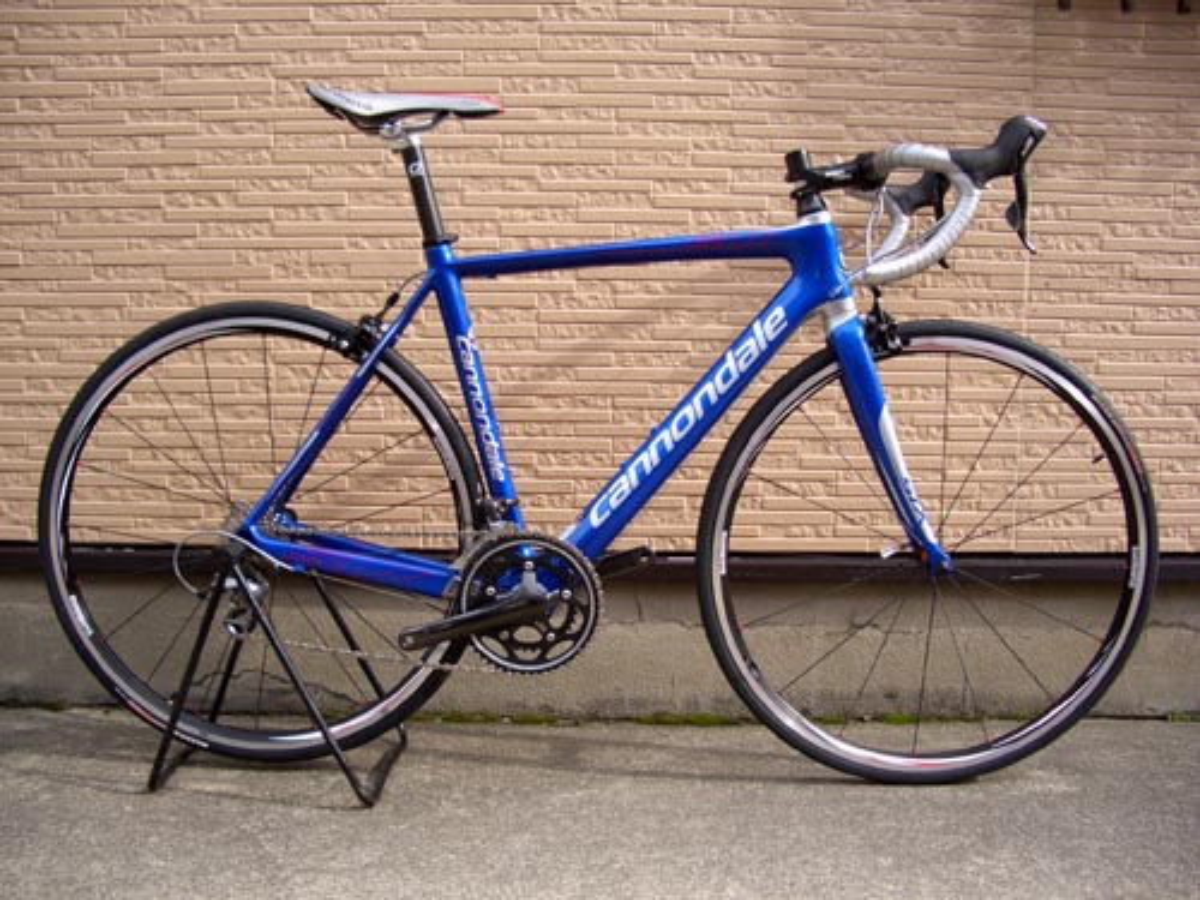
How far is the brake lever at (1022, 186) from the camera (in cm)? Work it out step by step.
Edges: (1033, 117), (1024, 249)
Physical size ≈ 16.2 cm
Size in pixels = √((1033 - 1024)² + (249 - 117)²) = 132 px
Focal length ≈ 1210 px
Distance from the camera = focal length × physical size / size in pixels = 1210 × 16.2 / 132 = 148.5 cm
